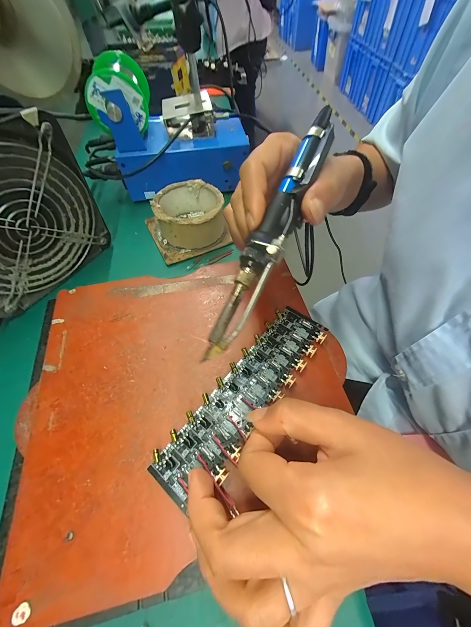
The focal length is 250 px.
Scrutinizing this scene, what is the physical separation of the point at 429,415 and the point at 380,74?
250.2 centimetres

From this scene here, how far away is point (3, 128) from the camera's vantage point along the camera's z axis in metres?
0.19

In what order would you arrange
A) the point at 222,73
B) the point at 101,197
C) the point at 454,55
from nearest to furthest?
the point at 454,55 < the point at 101,197 < the point at 222,73

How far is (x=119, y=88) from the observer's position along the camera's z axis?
0.914ft

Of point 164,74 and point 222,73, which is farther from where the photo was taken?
point 222,73

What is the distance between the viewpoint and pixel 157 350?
0.21m

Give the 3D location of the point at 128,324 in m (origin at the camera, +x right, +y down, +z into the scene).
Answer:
(-0.096, 0.010, 0.225)

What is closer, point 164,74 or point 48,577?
point 48,577

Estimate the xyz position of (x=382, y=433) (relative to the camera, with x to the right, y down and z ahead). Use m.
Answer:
(0.079, 0.065, 0.134)

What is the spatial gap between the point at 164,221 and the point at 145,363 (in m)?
0.17

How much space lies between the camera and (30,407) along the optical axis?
19.6 cm

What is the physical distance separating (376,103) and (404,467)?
2.54m

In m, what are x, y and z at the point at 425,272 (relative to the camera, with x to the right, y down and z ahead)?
(0.148, -0.032, 0.194)

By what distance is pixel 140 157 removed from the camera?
32.7 cm

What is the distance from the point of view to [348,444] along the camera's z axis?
0.423 ft

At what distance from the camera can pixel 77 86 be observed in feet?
1.64

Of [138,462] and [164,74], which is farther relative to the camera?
[164,74]

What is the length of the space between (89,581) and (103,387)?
10.9cm

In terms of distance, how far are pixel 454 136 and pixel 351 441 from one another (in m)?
0.23

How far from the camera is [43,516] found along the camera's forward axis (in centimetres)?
15.3

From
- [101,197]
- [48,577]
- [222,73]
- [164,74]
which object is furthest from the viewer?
[222,73]

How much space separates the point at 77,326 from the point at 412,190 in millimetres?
312

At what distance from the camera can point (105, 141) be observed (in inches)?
14.79
